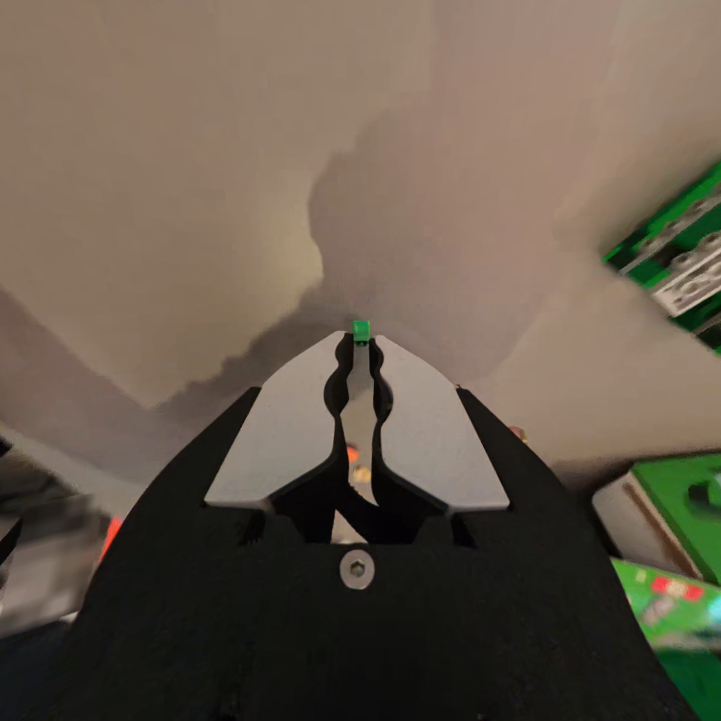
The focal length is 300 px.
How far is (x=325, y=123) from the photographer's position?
0.106m

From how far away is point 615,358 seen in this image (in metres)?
0.164

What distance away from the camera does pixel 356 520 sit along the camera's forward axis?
91mm

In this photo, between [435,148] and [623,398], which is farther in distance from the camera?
[623,398]

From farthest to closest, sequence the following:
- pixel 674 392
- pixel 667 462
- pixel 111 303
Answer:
pixel 667 462, pixel 674 392, pixel 111 303

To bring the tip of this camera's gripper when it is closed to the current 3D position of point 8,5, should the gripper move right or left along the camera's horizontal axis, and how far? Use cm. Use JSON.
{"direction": "left", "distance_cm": 10.6}

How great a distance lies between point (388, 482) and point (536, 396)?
15.4cm

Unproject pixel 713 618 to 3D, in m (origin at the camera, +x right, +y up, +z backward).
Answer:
(0.227, -0.166, -0.195)

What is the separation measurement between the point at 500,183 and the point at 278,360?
0.136 meters

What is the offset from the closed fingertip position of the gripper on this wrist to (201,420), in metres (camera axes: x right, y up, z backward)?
(-0.113, -0.052, -0.071)

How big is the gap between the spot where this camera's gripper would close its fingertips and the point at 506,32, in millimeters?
112

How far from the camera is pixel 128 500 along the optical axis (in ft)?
0.990

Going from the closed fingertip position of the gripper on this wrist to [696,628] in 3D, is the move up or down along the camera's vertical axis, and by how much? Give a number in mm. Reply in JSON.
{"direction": "down", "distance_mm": 200}

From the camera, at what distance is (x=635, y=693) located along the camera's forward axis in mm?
38

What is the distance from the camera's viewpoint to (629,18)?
0.286ft

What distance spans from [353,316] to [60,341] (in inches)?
6.68

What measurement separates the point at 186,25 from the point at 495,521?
0.521 feet

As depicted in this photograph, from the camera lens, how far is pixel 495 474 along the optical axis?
6.9 cm

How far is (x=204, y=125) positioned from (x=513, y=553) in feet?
0.504

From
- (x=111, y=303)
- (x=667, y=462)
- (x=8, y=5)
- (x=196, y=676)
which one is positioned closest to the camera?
(x=196, y=676)

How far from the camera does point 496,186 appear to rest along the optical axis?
115 millimetres

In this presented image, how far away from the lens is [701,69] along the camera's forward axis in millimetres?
93

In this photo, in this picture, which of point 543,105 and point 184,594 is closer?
point 184,594

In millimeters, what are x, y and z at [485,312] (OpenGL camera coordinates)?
(62, 24, -150)

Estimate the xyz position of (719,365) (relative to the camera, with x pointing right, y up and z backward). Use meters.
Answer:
(0.193, -0.003, -0.163)

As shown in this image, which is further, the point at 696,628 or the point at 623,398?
the point at 696,628

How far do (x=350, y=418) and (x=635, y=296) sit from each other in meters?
0.165
